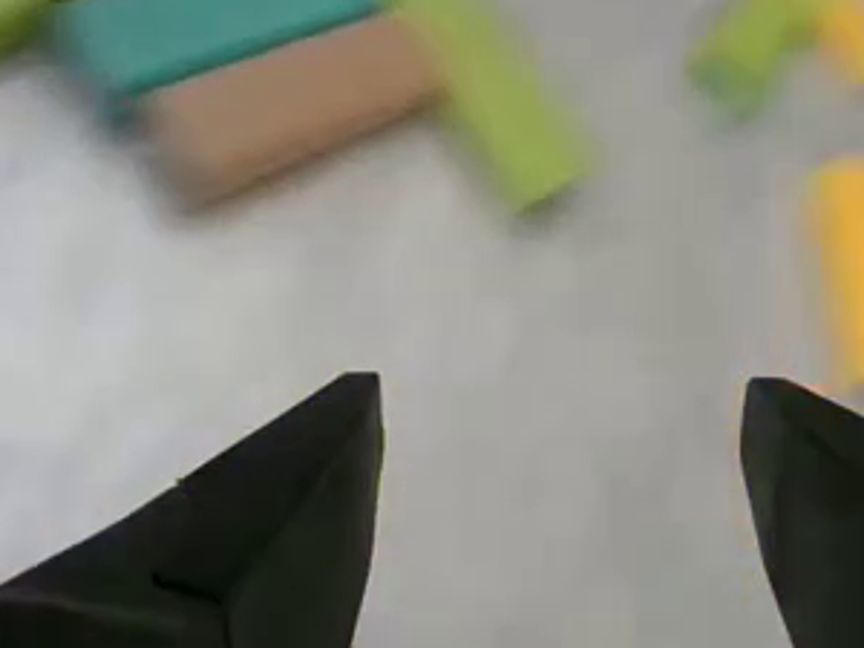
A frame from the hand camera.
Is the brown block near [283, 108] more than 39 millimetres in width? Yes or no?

No

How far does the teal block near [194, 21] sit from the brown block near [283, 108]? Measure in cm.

2.7

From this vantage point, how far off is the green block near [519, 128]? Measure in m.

0.245

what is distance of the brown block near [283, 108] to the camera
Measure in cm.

21.2

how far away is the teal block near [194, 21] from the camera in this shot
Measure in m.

0.209

